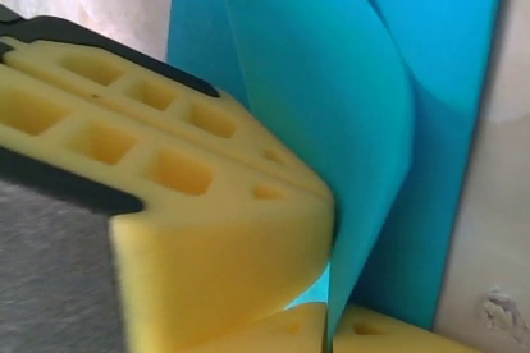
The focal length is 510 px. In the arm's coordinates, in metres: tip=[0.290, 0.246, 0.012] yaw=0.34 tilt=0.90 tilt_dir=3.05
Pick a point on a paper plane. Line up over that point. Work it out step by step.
Paper plane: pixel (352, 15)
Where the gripper would land: (330, 325)
Gap right in the image ≈ 0.007 m
Gap up in the image ≈ 0.056 m
Image right, in the arm's axes = (cos(yaw), sin(yaw)) = (cos(0.34), sin(0.34)) = (0.943, 0.333)
Image up, in the arm's axes = (-sin(yaw), cos(yaw)) = (-0.333, 0.943)
Move = gap right × image right + gap up × image up = 0.007 × (0.943, 0.333) + 0.056 × (-0.333, 0.943) = (-0.012, 0.055) m
Goal = tip + move = (0.290, 0.246) + (-0.012, 0.055) = (0.278, 0.301) m
Length of the move = √((-0.012)² + 0.055²) = 0.056 m
Lined up before moving (within 0.02 m)? 0.056 ≥ 0.02, so no
